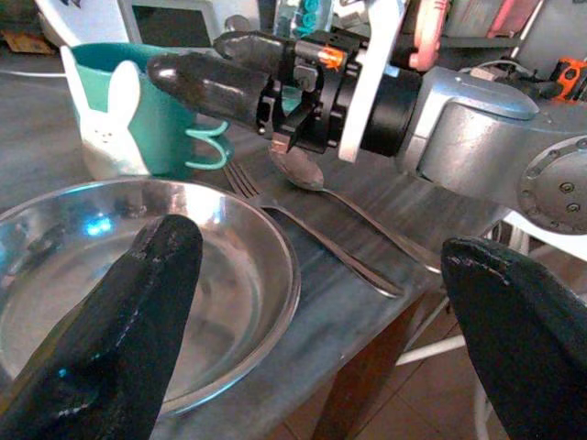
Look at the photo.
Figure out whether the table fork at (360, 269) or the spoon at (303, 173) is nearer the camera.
The table fork

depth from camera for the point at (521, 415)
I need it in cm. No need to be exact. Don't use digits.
Seven centimetres

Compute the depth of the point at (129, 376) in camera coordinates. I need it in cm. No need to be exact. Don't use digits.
Six centimetres

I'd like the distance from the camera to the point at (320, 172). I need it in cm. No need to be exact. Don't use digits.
Thirty-three centimetres

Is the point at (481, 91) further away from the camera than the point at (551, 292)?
Yes

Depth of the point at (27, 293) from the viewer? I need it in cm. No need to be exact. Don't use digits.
Eighteen centimetres

